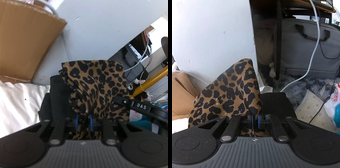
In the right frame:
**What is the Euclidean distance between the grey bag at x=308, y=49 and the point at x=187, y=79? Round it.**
About 49 cm

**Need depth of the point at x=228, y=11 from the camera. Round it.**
About 17 cm

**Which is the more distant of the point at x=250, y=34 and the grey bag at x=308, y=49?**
The grey bag at x=308, y=49

